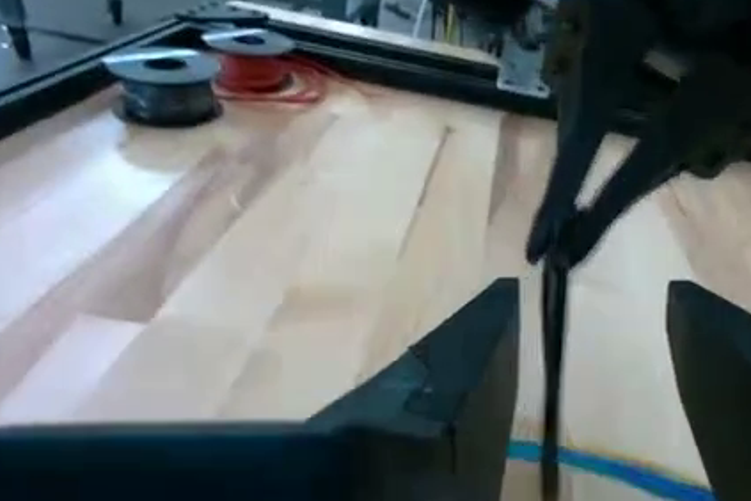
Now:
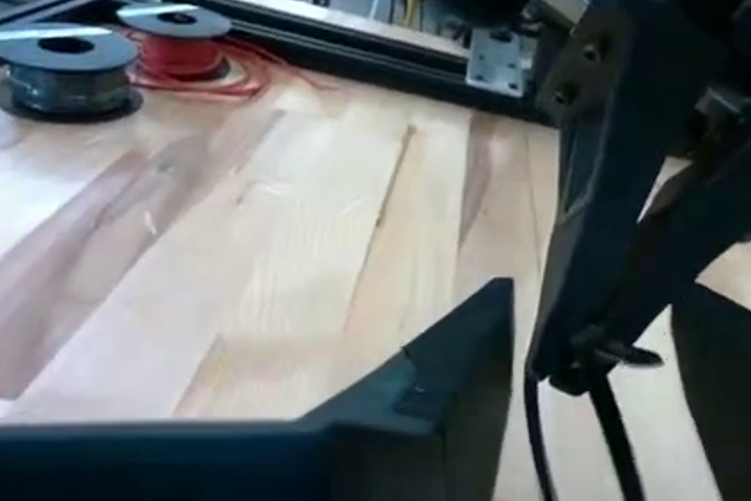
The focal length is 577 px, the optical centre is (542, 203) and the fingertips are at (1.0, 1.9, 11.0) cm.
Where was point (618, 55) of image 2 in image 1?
[583, 28]
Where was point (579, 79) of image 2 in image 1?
[566, 55]
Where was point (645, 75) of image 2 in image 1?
[602, 45]
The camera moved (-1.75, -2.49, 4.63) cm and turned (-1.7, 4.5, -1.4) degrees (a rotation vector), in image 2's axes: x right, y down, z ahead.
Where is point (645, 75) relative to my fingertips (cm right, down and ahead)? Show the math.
In image 1: (602, 45)
Lens distortion: small
Without the rotation = (602, 45) rotated by (1.7, -4.5, 1.4) degrees = (561, 28)
Disparity in x = 561 − 645 = -84 px
Pixels from centre = 561 − 542 = 19 px
Depth = (focal length × move right − pixels from centre × move ahead) / disparity = (577 × (-1.75) − 19 × 4.63) / (-84) = (-1009.75 − 87.97) / (-84) = -1097.72 / (-84) = 13.1 cm
Right of the camera = (x − centre x) × depth / focal length = (645 − 542) × 13.1 / 577 = 2.3 cm
Down from the camera = (y − centre y) × depth / focal length = (75 − 203) × 13.1 / 577 = -2.9 cm
Offset = (right, down, depth) − fingertips = (2.3, -2.9, 13.1) − (1.0, 1.9, 11.0) = (1.3, -4.8, 2.1) cm
Between the fingers? no
